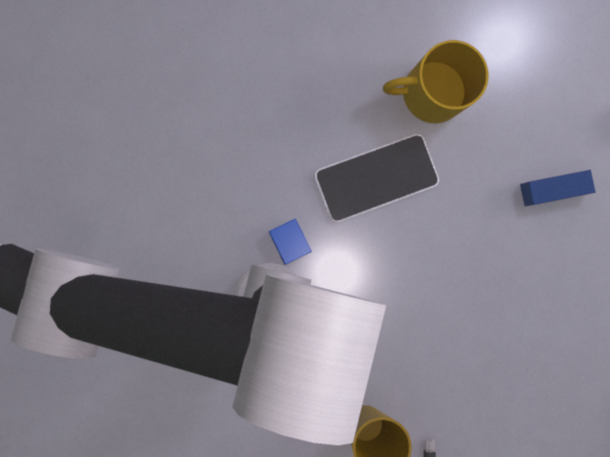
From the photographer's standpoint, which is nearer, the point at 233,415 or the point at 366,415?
the point at 366,415

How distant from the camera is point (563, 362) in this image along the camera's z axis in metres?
0.880

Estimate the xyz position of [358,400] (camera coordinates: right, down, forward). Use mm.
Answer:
(27, 87, 334)

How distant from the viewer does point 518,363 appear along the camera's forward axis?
874 mm

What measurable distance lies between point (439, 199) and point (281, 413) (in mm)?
602

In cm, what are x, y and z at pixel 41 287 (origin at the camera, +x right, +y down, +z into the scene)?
(-19.9, 4.5, 48.9)

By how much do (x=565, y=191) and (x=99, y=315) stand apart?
64.3cm

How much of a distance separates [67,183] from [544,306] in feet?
2.117

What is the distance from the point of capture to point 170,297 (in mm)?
408

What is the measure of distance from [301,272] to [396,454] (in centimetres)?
25.0

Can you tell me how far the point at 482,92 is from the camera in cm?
79.8

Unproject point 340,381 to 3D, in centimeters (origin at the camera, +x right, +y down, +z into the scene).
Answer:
(1.8, 7.5, 32.3)

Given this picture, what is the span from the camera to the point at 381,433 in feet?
2.766

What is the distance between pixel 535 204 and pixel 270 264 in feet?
1.152

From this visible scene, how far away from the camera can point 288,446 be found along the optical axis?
84.3 cm

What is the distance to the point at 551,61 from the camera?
897mm

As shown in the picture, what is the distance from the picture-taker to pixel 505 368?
872mm

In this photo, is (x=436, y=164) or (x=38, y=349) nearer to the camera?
(x=38, y=349)

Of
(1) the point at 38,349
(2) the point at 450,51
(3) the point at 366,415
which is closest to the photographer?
(1) the point at 38,349

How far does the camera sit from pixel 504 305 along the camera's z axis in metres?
0.876

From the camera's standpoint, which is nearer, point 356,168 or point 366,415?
point 366,415

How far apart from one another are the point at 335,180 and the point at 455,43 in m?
0.223

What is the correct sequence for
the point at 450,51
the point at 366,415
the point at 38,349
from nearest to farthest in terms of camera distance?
the point at 38,349
the point at 366,415
the point at 450,51
